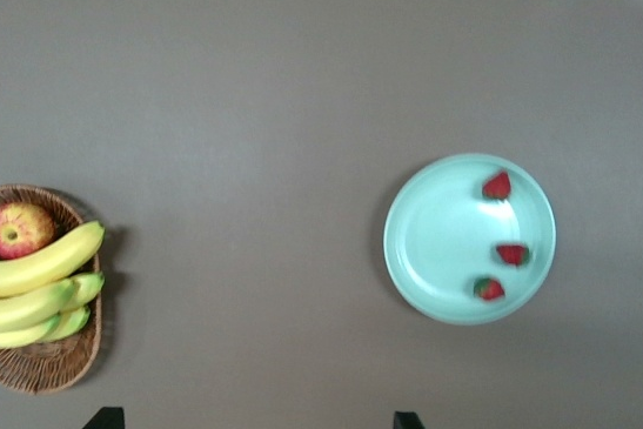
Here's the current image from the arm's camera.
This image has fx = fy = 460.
Looking through the camera, the strawberry seen at (497,188) is about 52.4 centimeters away.
The real-world width of the plate seen at (444,230) is close to 19.9 centimeters.
The estimated depth of the plate seen at (444,230) from the camera is 55.9 centimeters.
The segment joining the plate seen at (444,230) and the strawberry seen at (497,188) has a length of 7.6 centimeters.
